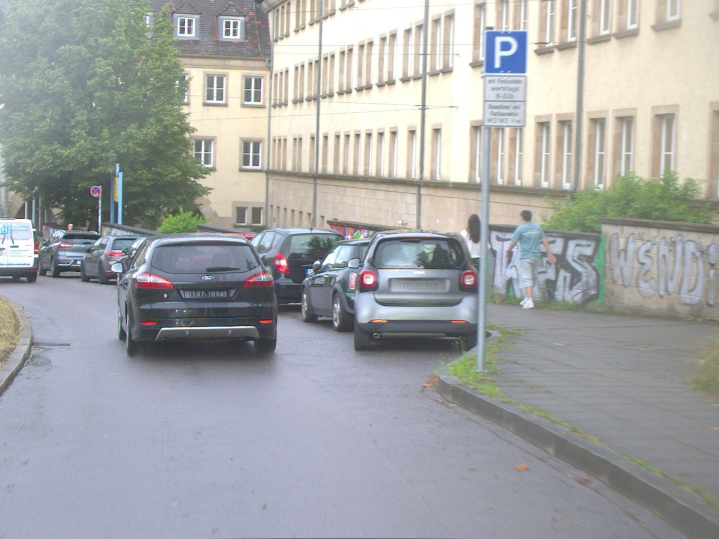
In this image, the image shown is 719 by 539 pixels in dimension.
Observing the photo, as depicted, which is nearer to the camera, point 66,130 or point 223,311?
point 223,311

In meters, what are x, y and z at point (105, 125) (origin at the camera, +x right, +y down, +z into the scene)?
(-11.09, -6.23, 67.07)

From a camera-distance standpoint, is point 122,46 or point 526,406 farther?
point 122,46

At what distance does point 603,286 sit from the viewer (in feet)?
87.1

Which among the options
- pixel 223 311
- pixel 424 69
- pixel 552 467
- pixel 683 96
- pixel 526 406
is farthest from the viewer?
pixel 424 69

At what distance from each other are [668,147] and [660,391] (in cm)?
2303

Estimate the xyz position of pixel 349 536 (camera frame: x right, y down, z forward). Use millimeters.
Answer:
(-47, 1309, 7611)

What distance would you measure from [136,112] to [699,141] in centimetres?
3901

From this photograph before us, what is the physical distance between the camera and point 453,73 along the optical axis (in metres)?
53.7

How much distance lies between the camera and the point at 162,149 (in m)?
66.5

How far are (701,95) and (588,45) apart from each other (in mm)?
7524

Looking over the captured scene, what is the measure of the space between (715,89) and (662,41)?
3285 millimetres

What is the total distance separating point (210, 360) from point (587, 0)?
26341 mm

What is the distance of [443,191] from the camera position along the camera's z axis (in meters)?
54.7

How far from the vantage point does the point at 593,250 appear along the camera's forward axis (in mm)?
26769

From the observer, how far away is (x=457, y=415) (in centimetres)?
1249

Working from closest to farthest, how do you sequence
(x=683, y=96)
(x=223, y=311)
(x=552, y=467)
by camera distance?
1. (x=552, y=467)
2. (x=223, y=311)
3. (x=683, y=96)

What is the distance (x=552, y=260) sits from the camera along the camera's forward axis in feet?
90.1

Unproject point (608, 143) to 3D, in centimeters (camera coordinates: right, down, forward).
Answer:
(632, -316, 3912)

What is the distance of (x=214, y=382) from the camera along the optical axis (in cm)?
1527

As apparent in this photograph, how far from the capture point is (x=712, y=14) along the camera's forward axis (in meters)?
32.7

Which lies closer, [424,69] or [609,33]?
[609,33]

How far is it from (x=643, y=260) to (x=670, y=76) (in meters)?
10.6
